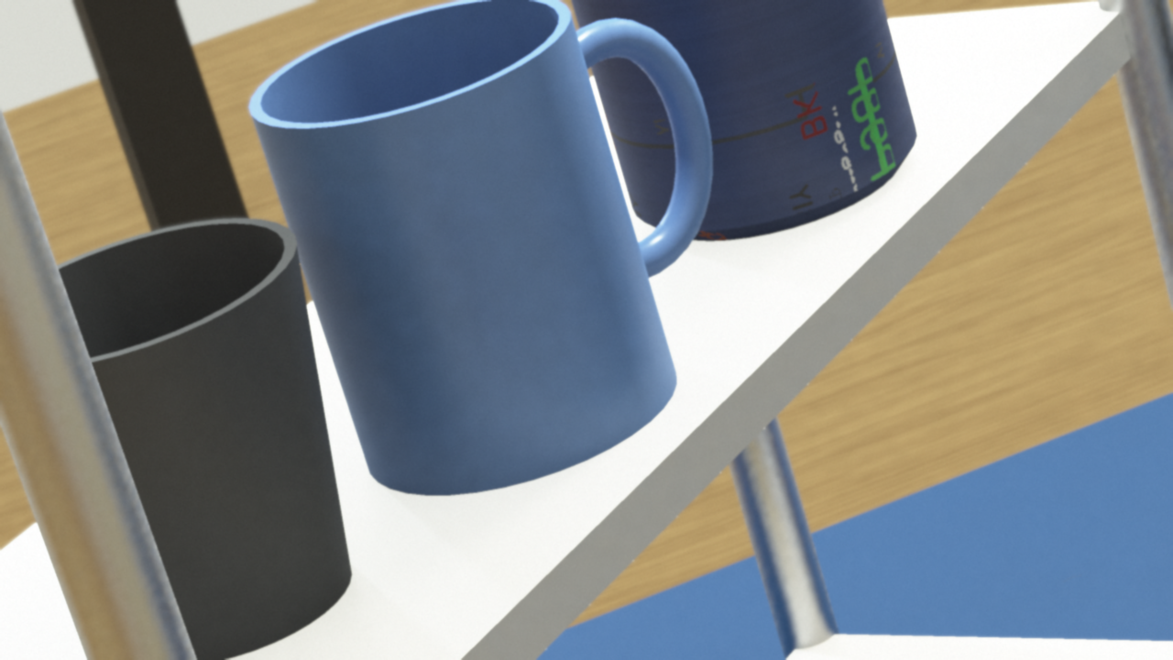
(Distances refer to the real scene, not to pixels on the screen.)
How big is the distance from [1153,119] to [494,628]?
1.223 feet

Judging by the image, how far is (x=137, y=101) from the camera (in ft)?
14.038

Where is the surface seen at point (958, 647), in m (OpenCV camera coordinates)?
(0.128, 0.109, 1.310)

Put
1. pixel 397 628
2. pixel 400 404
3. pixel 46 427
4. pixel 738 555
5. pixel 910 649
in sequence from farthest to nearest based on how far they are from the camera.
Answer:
1. pixel 738 555
2. pixel 910 649
3. pixel 400 404
4. pixel 397 628
5. pixel 46 427

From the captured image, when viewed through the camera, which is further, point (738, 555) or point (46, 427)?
point (738, 555)

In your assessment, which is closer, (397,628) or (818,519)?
(397,628)

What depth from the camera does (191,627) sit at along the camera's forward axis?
90.3cm

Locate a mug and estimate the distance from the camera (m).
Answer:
(481, 236), 0.932 m

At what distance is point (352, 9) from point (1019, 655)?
14.385 feet

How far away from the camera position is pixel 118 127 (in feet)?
14.375

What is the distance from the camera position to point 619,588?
353.1 centimetres

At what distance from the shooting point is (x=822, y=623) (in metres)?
1.340

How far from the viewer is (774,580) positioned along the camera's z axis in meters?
1.333

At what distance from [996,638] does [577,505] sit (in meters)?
0.406

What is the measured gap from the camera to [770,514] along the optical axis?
1.322 m

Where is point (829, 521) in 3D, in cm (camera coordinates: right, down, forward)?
(22.6, 17.7, 354.0)

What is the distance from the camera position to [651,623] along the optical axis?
1.429 m

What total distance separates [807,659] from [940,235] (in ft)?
1.001
